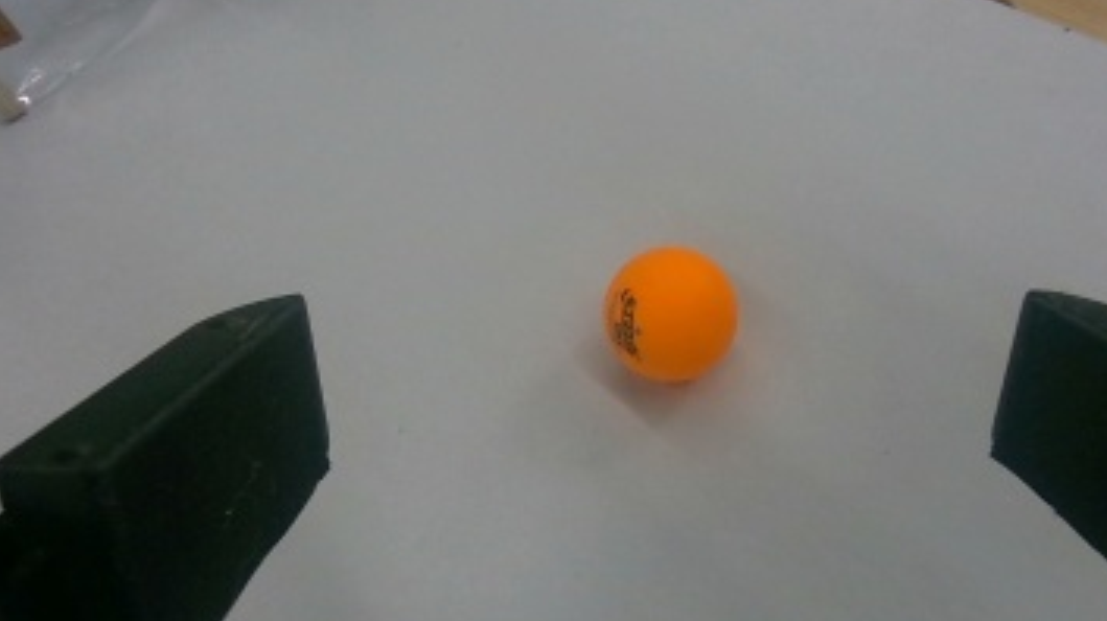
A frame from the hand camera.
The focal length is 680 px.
> Is the orange ball at x=669, y=305 more than 20 mm wide, edge to edge? Reply YES or NO.
YES
> Tell me the distance from the camera to the orange ball at x=669, y=305.
188 mm or so.
